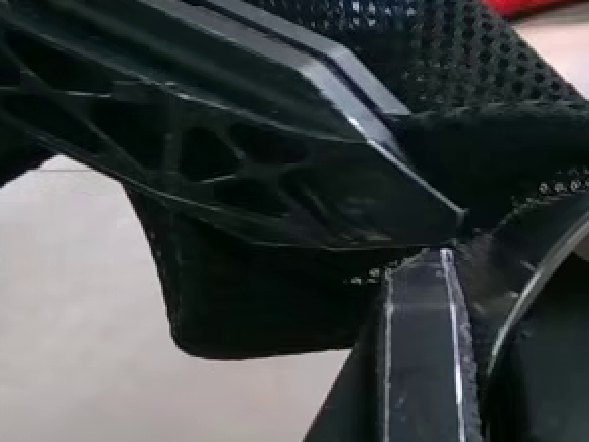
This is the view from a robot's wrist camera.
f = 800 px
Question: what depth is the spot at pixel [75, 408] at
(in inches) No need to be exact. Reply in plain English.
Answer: The spot at pixel [75, 408] lies at roughly 10 inches from the camera.

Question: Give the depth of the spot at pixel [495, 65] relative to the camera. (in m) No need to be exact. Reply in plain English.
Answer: In camera coordinates, the spot at pixel [495, 65] has a depth of 0.13 metres.

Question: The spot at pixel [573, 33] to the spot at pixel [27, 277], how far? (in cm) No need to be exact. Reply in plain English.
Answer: A straight line from the spot at pixel [573, 33] to the spot at pixel [27, 277] would be 26 centimetres long.

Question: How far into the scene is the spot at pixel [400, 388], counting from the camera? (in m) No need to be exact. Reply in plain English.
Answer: From the viewpoint of this photo, the spot at pixel [400, 388] is 0.06 metres away.

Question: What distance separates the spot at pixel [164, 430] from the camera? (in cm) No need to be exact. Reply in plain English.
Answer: Relative to the camera, the spot at pixel [164, 430] sits at a depth of 22 centimetres.

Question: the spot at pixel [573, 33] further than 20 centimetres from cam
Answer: Yes.

